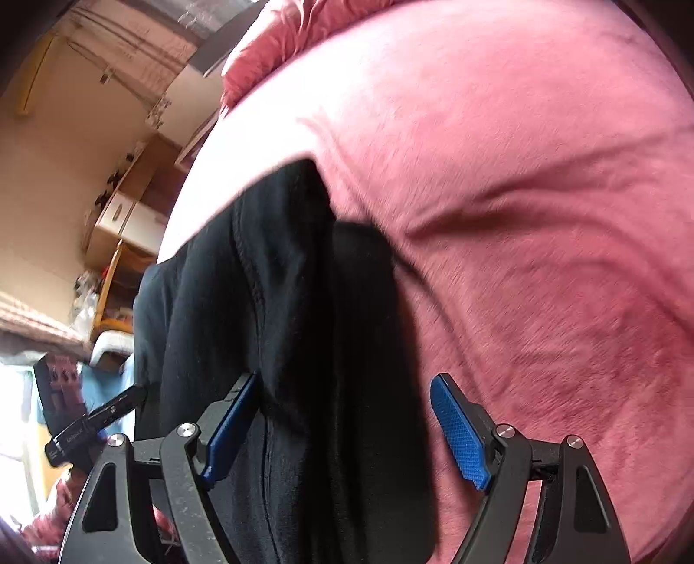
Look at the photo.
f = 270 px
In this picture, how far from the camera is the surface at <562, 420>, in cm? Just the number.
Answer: 9.4
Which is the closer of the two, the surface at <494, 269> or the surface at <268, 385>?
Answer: surface at <268, 385>
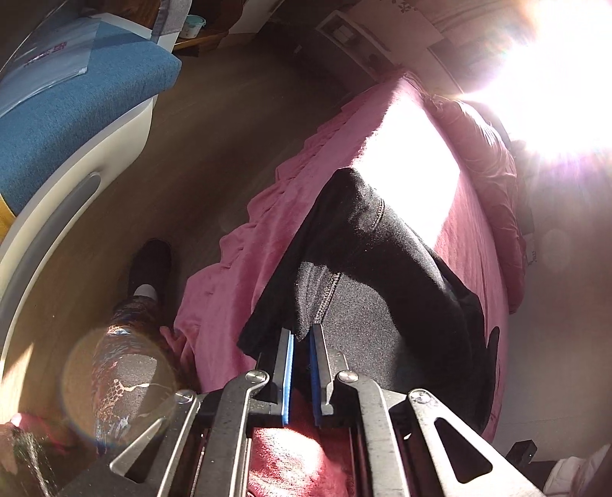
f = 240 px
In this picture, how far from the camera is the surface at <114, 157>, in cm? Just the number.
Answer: 32.9
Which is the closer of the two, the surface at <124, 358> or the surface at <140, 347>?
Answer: surface at <124, 358>
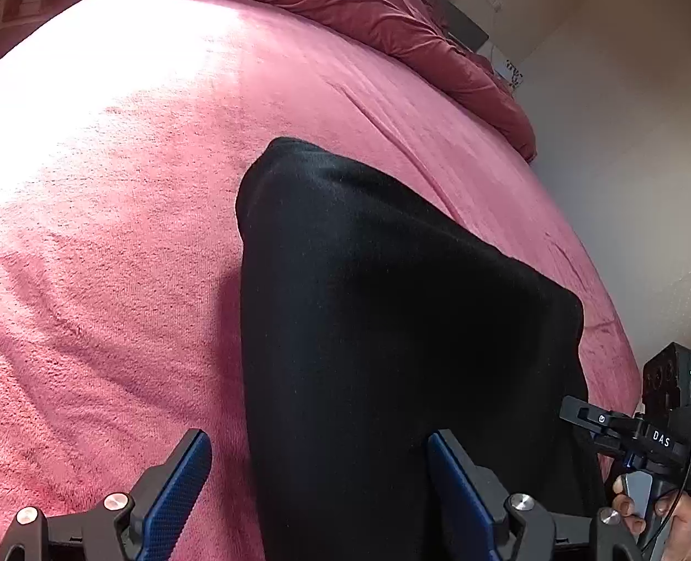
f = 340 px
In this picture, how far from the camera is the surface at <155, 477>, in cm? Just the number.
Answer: 7.3
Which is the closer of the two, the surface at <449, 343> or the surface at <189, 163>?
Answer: surface at <449, 343>
